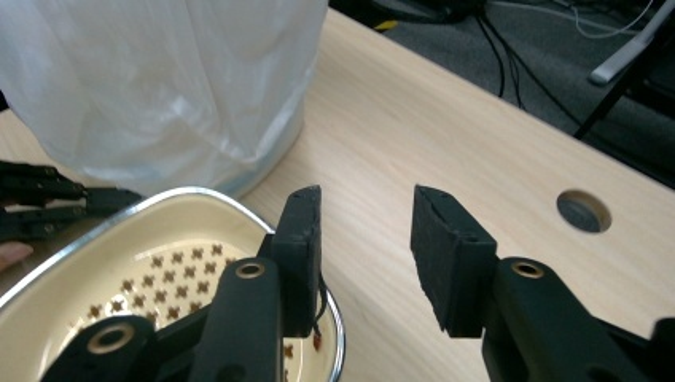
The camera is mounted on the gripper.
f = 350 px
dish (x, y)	(198,198)
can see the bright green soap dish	no
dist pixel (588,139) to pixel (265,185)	1311 millimetres
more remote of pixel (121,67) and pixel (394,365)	pixel (394,365)
